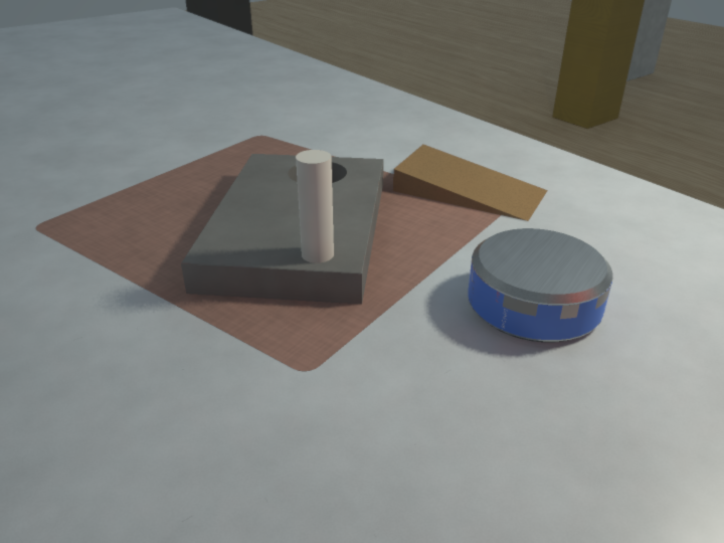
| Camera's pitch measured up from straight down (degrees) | 57 |
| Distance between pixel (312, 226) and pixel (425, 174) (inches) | 7.1 |
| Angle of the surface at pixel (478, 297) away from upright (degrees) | 0 |
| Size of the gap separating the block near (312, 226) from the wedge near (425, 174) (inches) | 0.4 |
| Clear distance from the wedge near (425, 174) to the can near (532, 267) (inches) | 2.9 |
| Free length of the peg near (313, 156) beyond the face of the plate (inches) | 2.7 |
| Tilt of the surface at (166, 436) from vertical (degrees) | 90 |
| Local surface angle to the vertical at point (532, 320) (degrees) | 0 |
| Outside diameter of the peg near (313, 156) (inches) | 0.8 |
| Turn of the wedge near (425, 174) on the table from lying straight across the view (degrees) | 27 |
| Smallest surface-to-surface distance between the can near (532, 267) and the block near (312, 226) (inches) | 2.7 |
